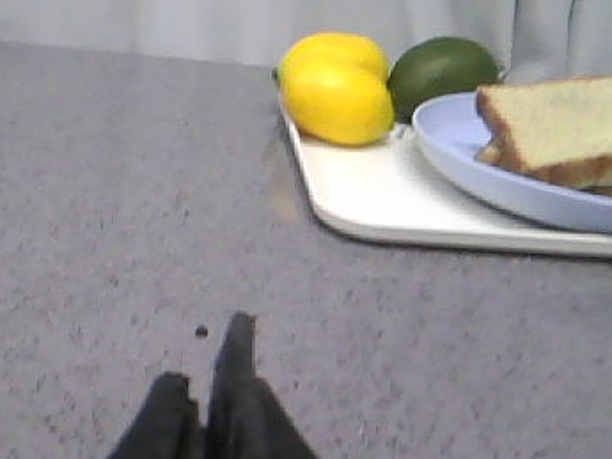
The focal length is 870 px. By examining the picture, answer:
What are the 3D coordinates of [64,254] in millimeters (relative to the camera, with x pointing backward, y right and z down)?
(-409, -116, 12)

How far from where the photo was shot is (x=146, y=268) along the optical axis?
407 millimetres

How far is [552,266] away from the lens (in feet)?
1.55

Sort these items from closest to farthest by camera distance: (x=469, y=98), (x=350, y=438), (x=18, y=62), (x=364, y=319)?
1. (x=350, y=438)
2. (x=364, y=319)
3. (x=469, y=98)
4. (x=18, y=62)

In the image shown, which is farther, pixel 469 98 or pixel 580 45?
pixel 580 45

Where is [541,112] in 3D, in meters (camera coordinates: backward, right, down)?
(-0.552, 0.143, -0.071)

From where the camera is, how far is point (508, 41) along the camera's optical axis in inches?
32.12

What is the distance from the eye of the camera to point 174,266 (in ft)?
1.35

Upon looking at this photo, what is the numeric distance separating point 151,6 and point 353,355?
494 millimetres

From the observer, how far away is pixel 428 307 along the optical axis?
40.9 centimetres

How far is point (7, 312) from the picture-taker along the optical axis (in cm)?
35.6

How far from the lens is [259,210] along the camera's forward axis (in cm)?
48.8

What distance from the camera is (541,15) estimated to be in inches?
31.78

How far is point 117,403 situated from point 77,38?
0.52 meters

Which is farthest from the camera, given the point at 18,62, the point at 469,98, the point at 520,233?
the point at 18,62

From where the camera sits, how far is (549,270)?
18.42 inches

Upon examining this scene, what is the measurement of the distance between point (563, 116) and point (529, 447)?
27.6 centimetres

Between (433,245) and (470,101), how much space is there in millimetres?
201

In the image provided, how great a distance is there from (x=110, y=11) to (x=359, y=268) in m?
0.43

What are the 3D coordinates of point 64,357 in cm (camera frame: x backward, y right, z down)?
(-33.3, -9.4, 5.0)

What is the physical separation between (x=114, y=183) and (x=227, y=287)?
133 mm

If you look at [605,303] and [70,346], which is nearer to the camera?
[70,346]

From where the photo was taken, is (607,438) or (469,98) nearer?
(607,438)
